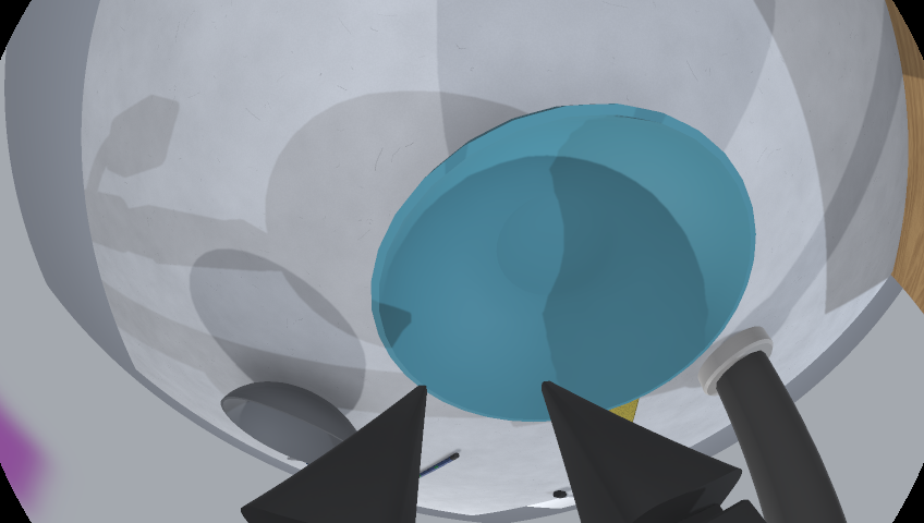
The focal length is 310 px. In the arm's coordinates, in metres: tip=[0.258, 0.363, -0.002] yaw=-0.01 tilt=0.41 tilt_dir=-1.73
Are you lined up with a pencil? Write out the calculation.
Pencil: pixel (438, 464)
Going straight down, the gripper lands at: (484, 263)
Gap right in the picture ≈ -0.041 m
Gap up in the picture ≈ -0.343 m
Picture right, in the arm's axes = (cos(yaw), sin(yaw)) = (cos(-0.01), sin(-0.01)) = (1.000, -0.010)
Picture up, in the arm's axes = (-sin(yaw), cos(yaw)) = (0.010, 1.000)
Move = gap right × picture right + gap up × picture up = -0.041 × (1.000, -0.010) + (-0.343) × (0.010, 1.000) = (-0.044, -0.343) m
Target = tip + move = (0.258, 0.363) + (-0.044, -0.343) = (0.214, 0.020) m
Length of the move = √((-0.044)² + (-0.343)²) = 0.346 m
Lined up (within 0.02 m)? 0.346 ≥ 0.02, so no
